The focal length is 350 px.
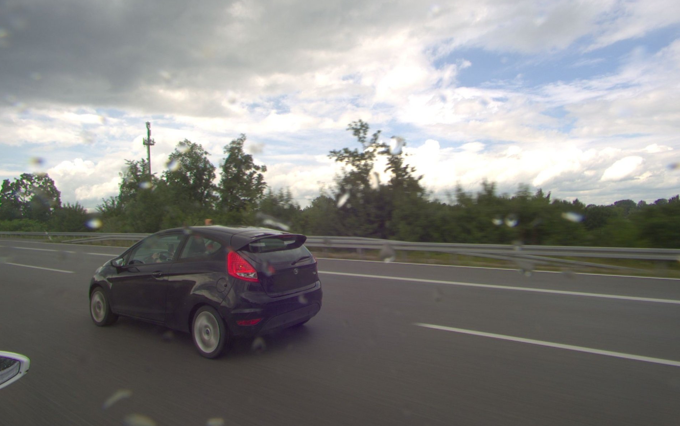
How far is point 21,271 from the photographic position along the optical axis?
37.0ft

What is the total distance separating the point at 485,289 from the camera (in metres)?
8.01

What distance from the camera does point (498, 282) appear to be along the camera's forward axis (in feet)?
29.2

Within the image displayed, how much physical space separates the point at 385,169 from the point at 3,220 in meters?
66.2

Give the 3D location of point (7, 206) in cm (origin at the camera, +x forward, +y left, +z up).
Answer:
(6607, 6177, 109)

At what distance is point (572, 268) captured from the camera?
1165cm

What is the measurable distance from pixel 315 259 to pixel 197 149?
5443cm

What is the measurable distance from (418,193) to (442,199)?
374 cm

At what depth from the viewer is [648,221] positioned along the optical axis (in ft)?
51.6

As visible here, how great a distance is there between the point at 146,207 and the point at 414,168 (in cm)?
2544

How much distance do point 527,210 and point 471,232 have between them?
3.13 metres

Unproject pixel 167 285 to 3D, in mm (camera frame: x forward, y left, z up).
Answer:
(4323, 2114, -855)

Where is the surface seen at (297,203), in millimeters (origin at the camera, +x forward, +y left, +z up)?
(26253, 3200, 693)

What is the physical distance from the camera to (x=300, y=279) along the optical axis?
3.31 meters

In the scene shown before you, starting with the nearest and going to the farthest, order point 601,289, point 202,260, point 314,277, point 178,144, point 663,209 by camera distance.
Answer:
point 314,277
point 202,260
point 601,289
point 663,209
point 178,144

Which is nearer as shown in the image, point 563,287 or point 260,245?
point 260,245

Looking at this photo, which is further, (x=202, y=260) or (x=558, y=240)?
(x=558, y=240)

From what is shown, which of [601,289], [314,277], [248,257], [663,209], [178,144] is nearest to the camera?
[314,277]

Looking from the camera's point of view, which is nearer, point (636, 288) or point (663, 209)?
point (636, 288)

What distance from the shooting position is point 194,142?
5094cm

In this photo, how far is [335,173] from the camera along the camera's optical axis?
21708mm

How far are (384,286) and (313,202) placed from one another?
49.4 feet

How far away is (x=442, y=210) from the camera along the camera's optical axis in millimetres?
20313
